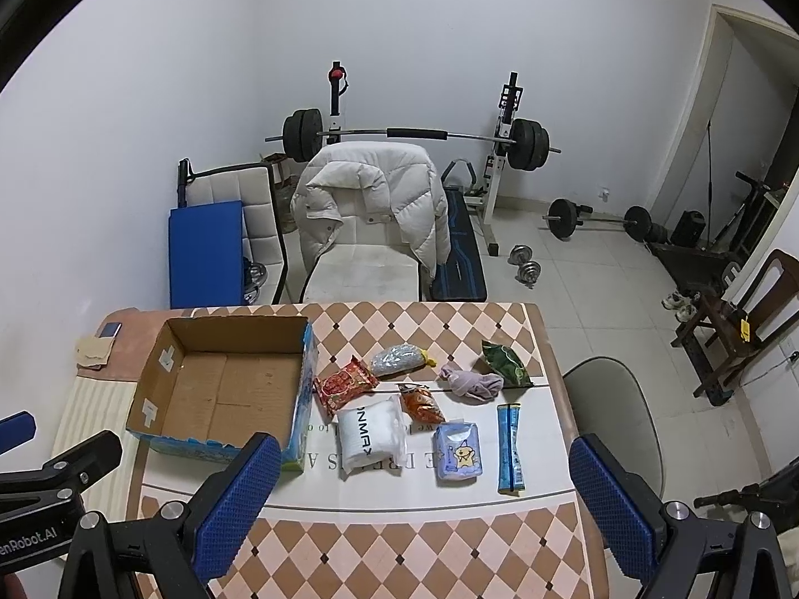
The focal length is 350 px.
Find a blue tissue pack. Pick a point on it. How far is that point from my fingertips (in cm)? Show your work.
Where the fingertips would meet: at (428, 430), depth ≈ 12.9 cm
Blue tissue pack: at (459, 452), depth ≈ 60.8 cm
Ahead = object depth − fingertip depth = 60.8 − 12.9 = 47.9 cm
Right of the fingertips ≈ 6.0 cm
Down from the fingertips ≈ 17.9 cm
Total distance = √(ahead² + right² + down²) = √(47.9² + 6.0² + 17.9²) = 51.5 cm
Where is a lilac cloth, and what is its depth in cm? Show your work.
Position in the image: (472, 384)
Edge pixels: (441, 376), (499, 391)
Span in pixels = √((499 − 441)² + (391 − 376)²) = 60 px
Actual span ≈ 12.6 cm
Distance = focal length × actual span / span in pixels = 350 × 12.6 / 60 = 73.5 cm
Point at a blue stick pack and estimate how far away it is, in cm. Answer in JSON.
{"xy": [511, 449], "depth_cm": 63.8}
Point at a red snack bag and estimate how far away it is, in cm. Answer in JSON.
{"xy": [343, 384], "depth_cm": 66.0}
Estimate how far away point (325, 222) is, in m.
1.24
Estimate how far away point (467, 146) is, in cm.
200.6
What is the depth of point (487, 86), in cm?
167.4
